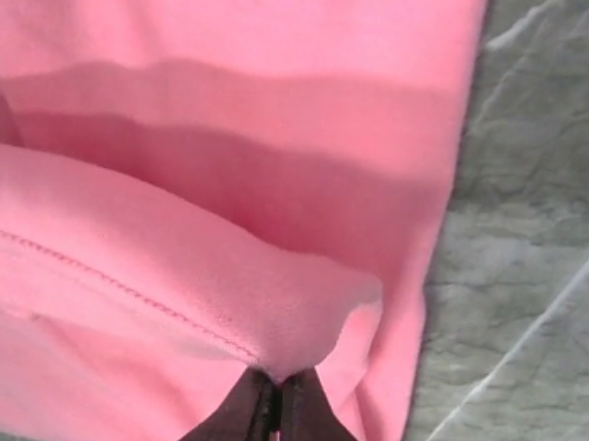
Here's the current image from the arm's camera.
Tell me the distance from the viewpoint to point [290, 167]. No need to be exact. Tell me briefly.
=> Maybe 177 millimeters.
does point [377, 44] sit further than 300 millimeters away from the lens
Write 1 for yes and 0 for no.
=> 0
Measure how much further back point [334, 179] is relative to point [137, 275]. No need to be exact. Tell me briefly.
=> 42 millimeters.
Could you tell me how far apart point [429, 409] and point [366, 260] really are? No need to be exact. Tell me briefly.
=> 69 millimeters
Find the depth of point [366, 260]. No need to be exact. Tell me briefly.
=> Depth: 184 millimeters.
Estimate how far from the lens point [177, 275] is. No need to be exact. Tell me briefly.
=> About 131 millimeters from the camera.
